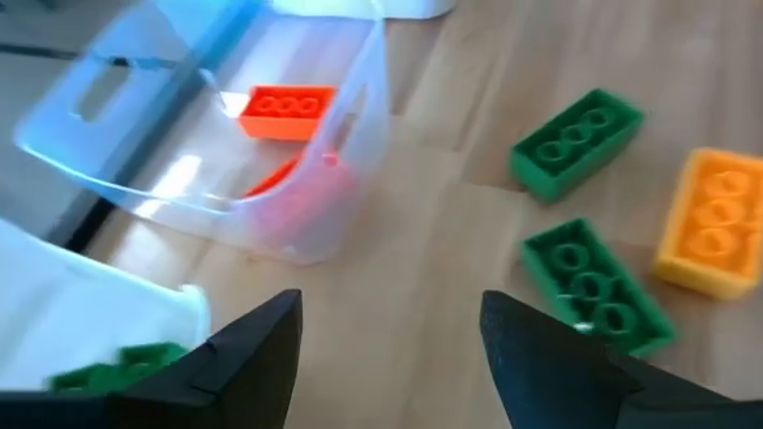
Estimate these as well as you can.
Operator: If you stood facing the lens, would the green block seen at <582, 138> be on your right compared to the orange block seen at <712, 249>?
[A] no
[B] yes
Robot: B
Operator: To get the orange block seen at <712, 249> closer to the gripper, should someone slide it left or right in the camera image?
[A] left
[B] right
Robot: A
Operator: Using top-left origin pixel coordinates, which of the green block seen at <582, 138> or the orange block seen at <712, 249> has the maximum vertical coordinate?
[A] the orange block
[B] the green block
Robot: A
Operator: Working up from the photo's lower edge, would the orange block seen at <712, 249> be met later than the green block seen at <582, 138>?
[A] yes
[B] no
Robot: B
